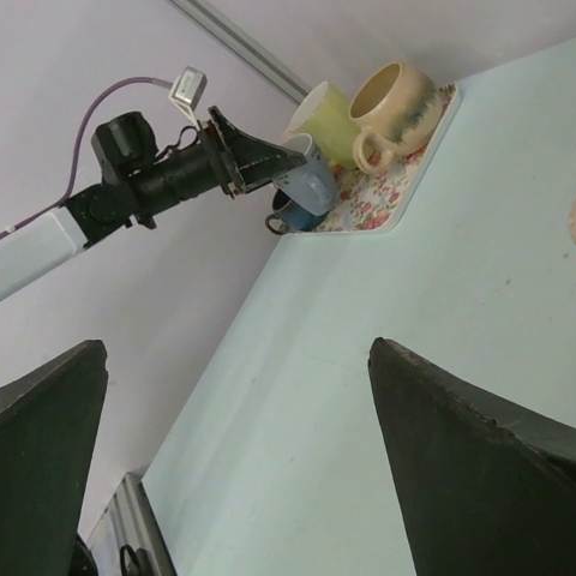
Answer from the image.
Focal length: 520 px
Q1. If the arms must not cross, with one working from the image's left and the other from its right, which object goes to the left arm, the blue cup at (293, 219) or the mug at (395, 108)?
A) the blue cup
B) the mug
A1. A

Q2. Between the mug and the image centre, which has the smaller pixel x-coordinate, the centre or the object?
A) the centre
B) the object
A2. A

